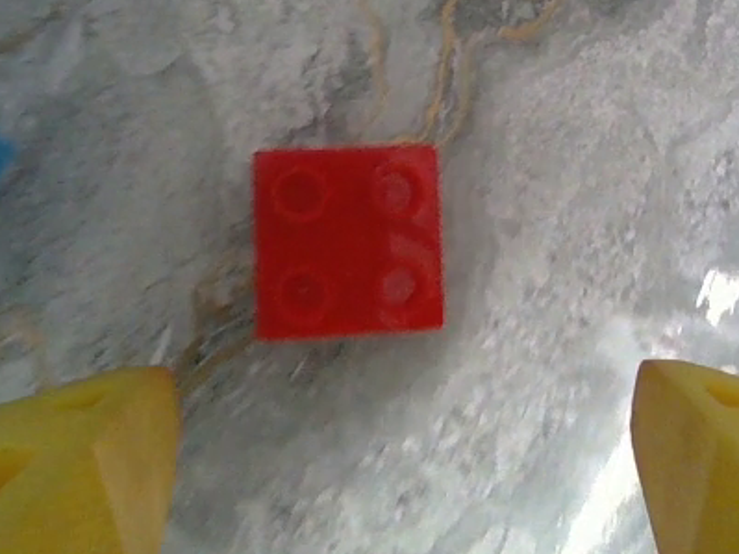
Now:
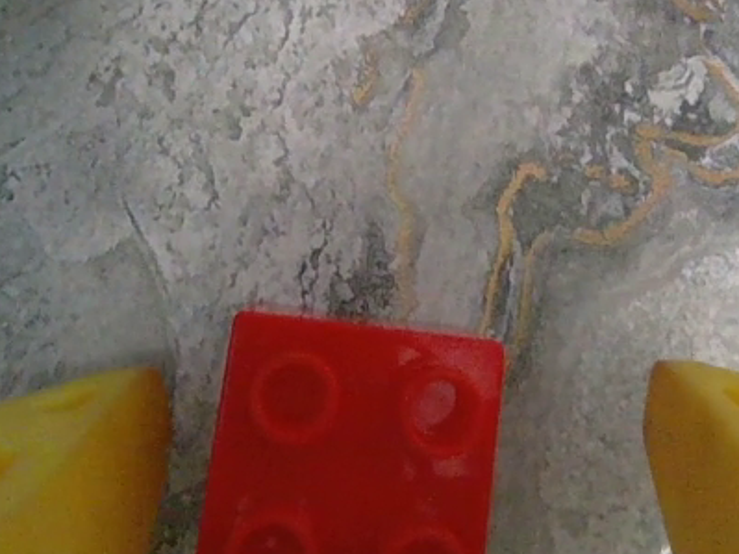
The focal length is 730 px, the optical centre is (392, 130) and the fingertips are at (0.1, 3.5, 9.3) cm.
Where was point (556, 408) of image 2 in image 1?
[494, 153]
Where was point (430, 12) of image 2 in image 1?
out of view
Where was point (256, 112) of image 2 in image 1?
out of view
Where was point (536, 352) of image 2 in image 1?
[476, 115]
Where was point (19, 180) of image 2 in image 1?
[99, 23]
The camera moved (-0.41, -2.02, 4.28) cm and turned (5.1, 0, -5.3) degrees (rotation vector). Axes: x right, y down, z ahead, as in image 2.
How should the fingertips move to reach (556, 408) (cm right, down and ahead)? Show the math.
Match in image 1: (494, 153)
Lens distortion: small
Corrected for the turn = (494, 153) rotated by (-5.1, 0, 5.3) degrees = (489, 228)
Shift in y = 228 - 408 = -180 px
Pixels from centre = 228 - 130 = 98 px
Depth = (focal length × move down - pixels from centre × move ahead) / shift = (730 × (-2.02) - 98 × 4.28) / (-180) = (-1474.6 - 419.44) / (-180) = -1894.04 / (-180) = 10.5 cm
Right of the camera = (x - centre x) × depth / focal length = (556 - 392) × 10.5 / 730 = 2.4 cm
Down from the camera = (y - centre y) × depth / focal length = (408 - 130) × 10.5 / 730 = 4.0 cm
Offset = (right, down, depth) - fingertips = (2.4, 4.0, 10.5) - (0.1, 3.5, 9.3) = (2.3, 0.5, 1.2) cm
If I closed now, would that point be between the fingertips? maybe
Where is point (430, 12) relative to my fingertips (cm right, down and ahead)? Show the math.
Match in image 1: out of view, so can't triangulate
Depth ≈ 11.1 cm
Right of the camera = (x - centre x) × depth / focal length = (430 - 392) × 11.1 / 730 = 0.6 cm
Down from the camera = (y - centre y) × depth / focal length = (12 - 130) × 11.1 / 730 = -1.8 cm
Offset = (right, down, depth) - fingertips = (0.6, -1.8, 11.1) - (0.1, 3.5, 9.3) = (0.5, -5.3, 1.8) cm
If I closed now, would that point be between the fingertips? no
